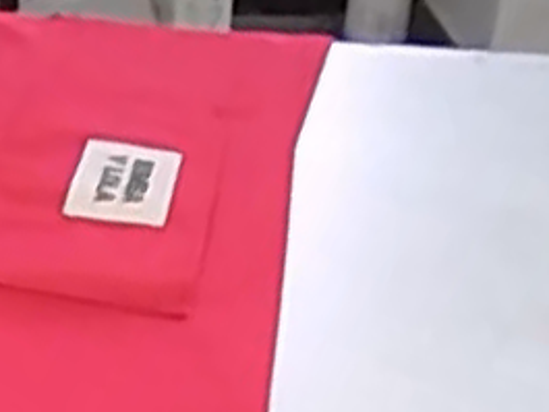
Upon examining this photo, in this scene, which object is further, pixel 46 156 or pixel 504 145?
pixel 504 145

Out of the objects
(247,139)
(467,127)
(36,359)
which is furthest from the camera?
(467,127)

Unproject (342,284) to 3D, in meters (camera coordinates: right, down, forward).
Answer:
(0.027, 0.031, 0.545)

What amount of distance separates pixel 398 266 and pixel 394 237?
12 mm

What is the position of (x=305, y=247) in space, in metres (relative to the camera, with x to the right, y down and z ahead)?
(0.012, 0.017, 0.559)

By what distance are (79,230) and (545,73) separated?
24.5 centimetres

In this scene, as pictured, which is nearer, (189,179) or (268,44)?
(189,179)

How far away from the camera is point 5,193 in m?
0.465

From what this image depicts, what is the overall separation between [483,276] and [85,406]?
0.571ft

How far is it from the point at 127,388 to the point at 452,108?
233mm

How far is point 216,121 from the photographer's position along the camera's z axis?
20.58 inches

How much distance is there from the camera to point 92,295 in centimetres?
42.9

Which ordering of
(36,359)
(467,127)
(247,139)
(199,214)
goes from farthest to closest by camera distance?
(467,127), (247,139), (199,214), (36,359)

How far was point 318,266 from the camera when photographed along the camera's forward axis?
1.817ft

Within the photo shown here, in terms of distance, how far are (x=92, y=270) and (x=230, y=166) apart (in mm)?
82

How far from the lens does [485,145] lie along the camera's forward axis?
1.823 feet

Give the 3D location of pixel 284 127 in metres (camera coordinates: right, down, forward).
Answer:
(0.004, -0.030, 0.537)

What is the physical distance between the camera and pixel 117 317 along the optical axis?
0.424m

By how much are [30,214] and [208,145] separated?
3.04 inches

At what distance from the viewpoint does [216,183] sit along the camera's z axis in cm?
48.9

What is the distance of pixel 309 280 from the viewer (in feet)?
1.828

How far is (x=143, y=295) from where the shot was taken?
0.431 metres

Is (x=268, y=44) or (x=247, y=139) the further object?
(x=268, y=44)
